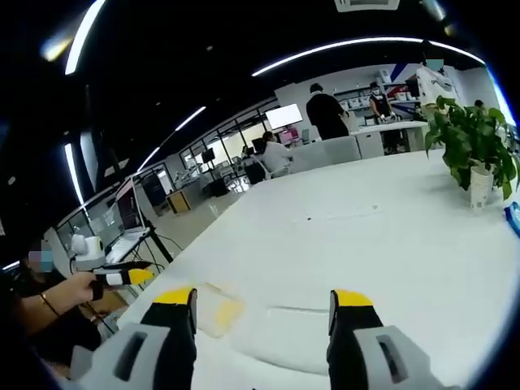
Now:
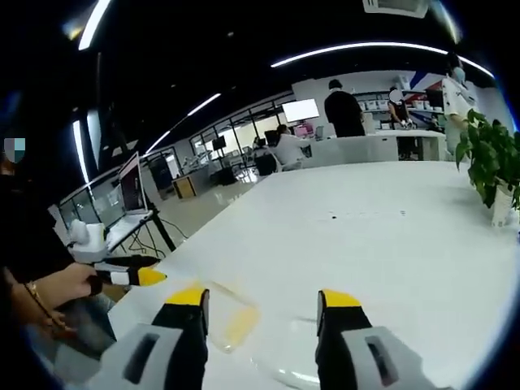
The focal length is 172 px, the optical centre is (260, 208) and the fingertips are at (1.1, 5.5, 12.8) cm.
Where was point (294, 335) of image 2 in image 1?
[277, 321]
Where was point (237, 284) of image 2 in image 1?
[226, 283]
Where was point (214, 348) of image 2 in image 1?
[204, 336]
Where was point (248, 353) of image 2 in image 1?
[235, 339]
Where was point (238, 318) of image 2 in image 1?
[225, 310]
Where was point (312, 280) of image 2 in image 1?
[297, 276]
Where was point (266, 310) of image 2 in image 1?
[251, 302]
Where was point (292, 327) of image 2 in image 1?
[274, 315]
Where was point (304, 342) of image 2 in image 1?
[286, 326]
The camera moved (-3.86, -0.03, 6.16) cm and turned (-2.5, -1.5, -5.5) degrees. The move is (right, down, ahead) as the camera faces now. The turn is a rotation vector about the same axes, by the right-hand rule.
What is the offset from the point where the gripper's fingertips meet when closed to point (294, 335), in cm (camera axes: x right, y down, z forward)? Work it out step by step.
Match in image 1: (277, 321)
Lens distortion: too large to triangulate
Depth ≈ 19.7 cm
Right of the camera ≈ 4.9 cm
Down from the camera ≈ 18.4 cm
Offset = (right, down, depth) − fingertips = (4.9, 18.4, 19.7) − (1.1, 5.5, 12.8) = (3.8, 12.9, 6.9) cm
Between the fingers? no
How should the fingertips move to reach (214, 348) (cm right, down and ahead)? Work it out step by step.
Match in image 1: (204, 336)
Lens distortion: too large to triangulate
Depth ≈ 19.8 cm
Right of the camera ≈ -7.4 cm
Down from the camera ≈ 22.3 cm
Offset = (right, down, depth) − fingertips = (-7.4, 22.3, 19.8) − (1.1, 5.5, 12.8) = (-8.5, 16.8, 7.0) cm
Between the fingers? no
